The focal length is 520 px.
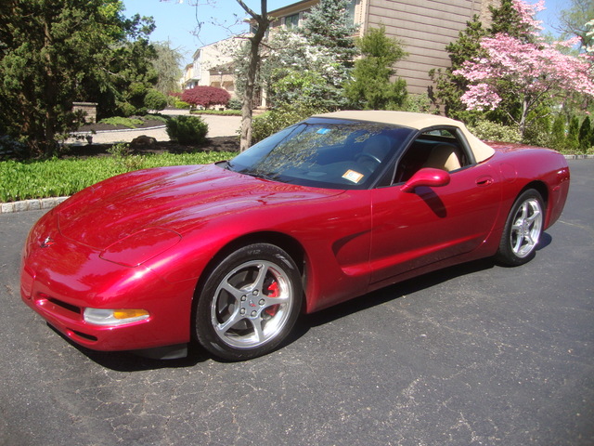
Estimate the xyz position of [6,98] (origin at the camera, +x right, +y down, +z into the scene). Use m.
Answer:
(-5.29, -2.28, 9.52)

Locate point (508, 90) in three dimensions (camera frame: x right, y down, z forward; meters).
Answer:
(6.73, -4.21, 16.64)

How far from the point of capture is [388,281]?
3.62 m

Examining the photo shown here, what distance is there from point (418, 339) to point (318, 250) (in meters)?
0.89

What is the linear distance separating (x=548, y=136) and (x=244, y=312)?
58.0ft

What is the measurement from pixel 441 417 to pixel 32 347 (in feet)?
7.45

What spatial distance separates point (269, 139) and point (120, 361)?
223cm

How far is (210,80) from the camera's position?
65.3 m

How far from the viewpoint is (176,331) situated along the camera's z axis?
2.62m

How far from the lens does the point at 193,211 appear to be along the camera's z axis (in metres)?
2.96

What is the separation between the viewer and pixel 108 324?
250cm

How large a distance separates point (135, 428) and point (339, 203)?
1697mm

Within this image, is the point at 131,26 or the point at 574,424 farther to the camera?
the point at 131,26

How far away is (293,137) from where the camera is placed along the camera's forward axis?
167 inches

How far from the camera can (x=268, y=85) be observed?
76.1 ft

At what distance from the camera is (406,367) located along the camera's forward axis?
2971 mm

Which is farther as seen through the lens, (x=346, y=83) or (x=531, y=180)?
(x=346, y=83)

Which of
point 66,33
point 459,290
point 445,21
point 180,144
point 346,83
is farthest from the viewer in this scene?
point 445,21

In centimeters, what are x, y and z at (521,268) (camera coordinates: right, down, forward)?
(212, 43, 494)

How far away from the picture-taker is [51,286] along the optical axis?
104 inches

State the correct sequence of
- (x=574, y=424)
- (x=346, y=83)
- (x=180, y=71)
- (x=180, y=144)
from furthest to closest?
(x=180, y=71)
(x=346, y=83)
(x=180, y=144)
(x=574, y=424)

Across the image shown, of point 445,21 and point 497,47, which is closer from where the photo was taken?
point 497,47

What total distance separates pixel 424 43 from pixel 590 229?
51.4 ft
